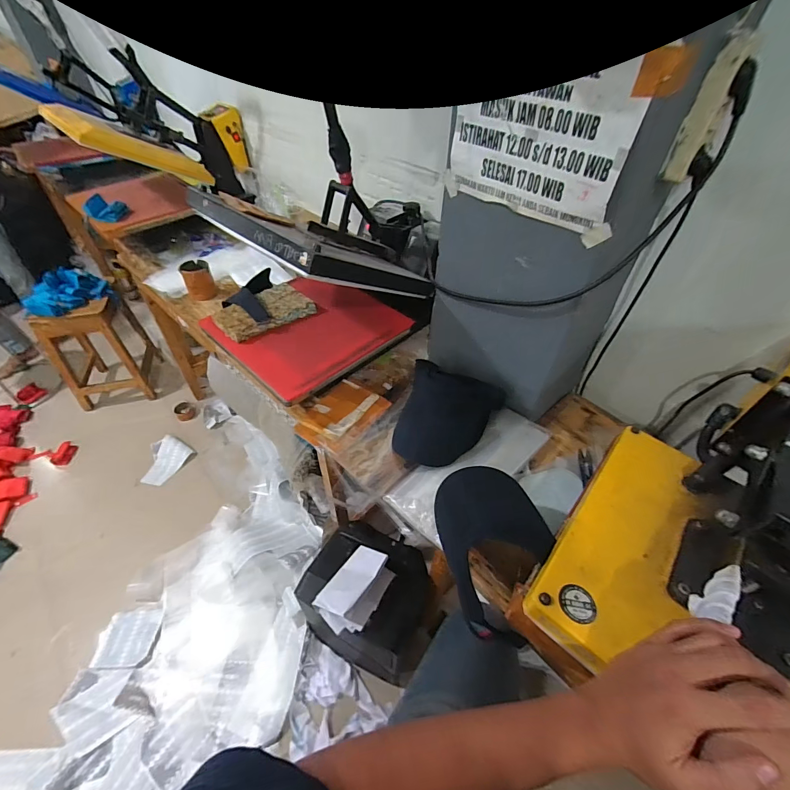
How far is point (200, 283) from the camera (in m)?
1.151
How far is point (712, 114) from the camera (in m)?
0.493
